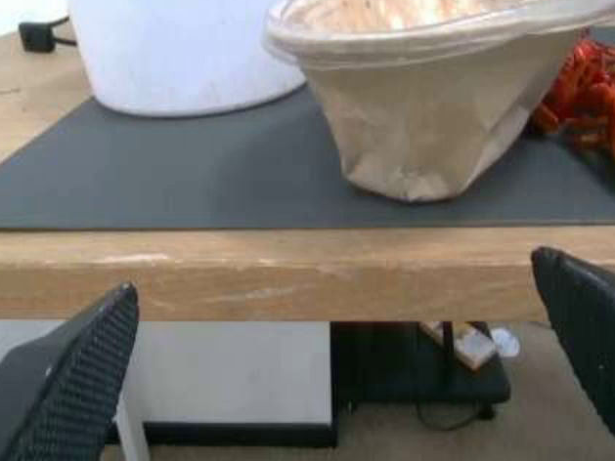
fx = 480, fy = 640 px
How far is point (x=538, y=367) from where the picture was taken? It's 131.1 centimeters away.
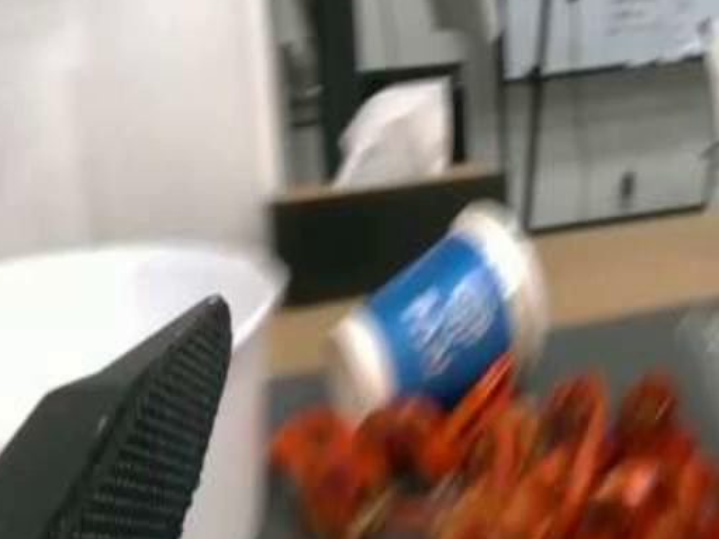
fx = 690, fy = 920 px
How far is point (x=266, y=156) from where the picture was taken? It's 70.2 centimeters away.
